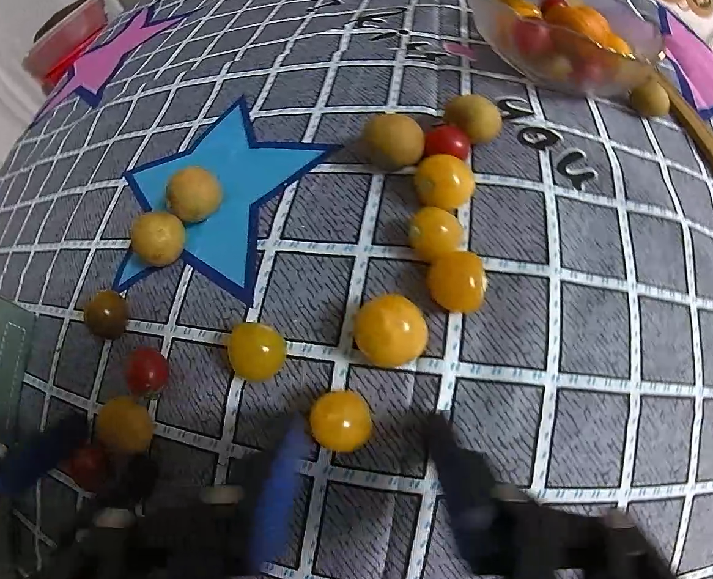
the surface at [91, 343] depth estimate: 6.0 inches
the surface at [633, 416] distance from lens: 4.3 inches
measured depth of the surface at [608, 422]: 4.4 inches
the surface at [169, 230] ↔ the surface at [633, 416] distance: 8.0 inches
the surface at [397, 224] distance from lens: 6.0 inches
